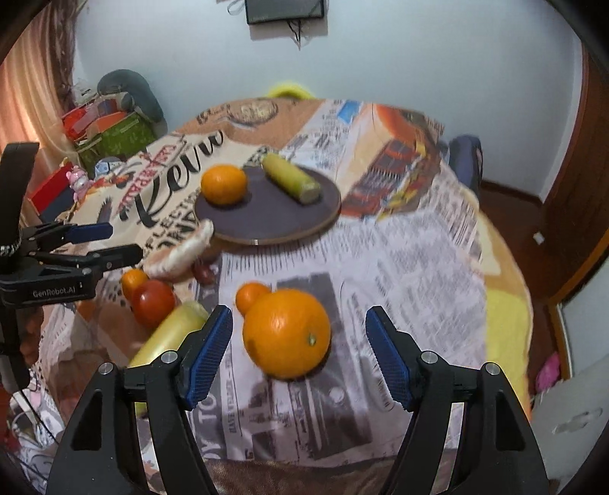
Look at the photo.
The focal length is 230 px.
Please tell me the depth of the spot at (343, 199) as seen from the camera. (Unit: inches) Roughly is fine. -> 12 inches, roughly.
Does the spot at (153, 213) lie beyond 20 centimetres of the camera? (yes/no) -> yes
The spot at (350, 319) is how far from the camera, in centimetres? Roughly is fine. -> Somewhere near 20 centimetres.
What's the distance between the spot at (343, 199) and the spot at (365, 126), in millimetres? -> Straight line: 251 millimetres.
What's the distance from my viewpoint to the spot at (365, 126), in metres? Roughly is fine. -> 0.44 metres.
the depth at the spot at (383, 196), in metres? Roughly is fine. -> Maybe 0.31 metres.
